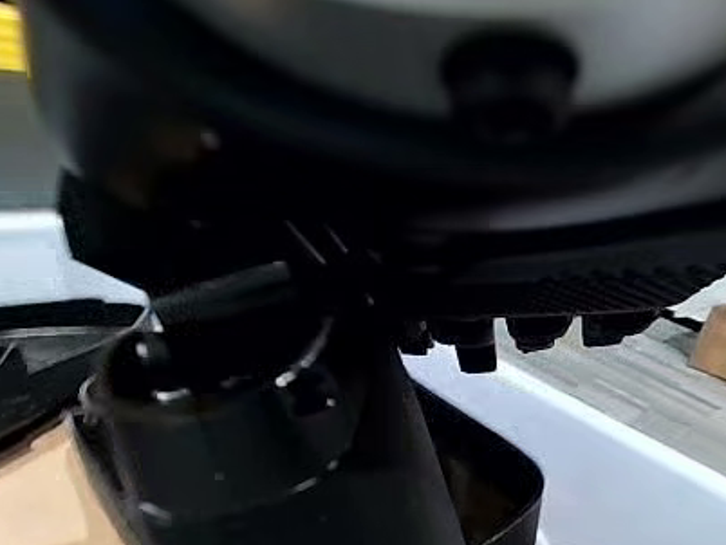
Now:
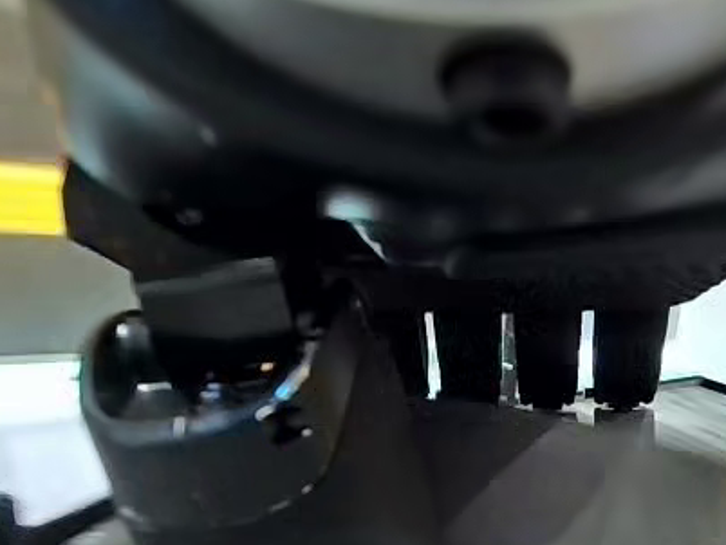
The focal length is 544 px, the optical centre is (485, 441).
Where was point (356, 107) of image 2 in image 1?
on the gripper
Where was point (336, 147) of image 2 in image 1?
on the gripper
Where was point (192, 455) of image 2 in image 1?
on the gripper
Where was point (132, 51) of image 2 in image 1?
on the gripper
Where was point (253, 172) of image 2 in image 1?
on the gripper
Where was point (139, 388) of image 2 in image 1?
on the gripper
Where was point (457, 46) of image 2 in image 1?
on the gripper
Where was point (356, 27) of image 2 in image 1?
on the gripper
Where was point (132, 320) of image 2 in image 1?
on the gripper
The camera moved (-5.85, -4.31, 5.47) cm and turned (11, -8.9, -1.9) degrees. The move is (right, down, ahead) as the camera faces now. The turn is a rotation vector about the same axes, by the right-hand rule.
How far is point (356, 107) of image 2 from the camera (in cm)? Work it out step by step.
In image 1: it moves with the camera, so can't triangulate
Depth ~ 5.3 cm
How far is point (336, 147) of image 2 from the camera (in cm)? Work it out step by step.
In image 1: it moves with the camera, so can't triangulate
Depth ~ 5.4 cm
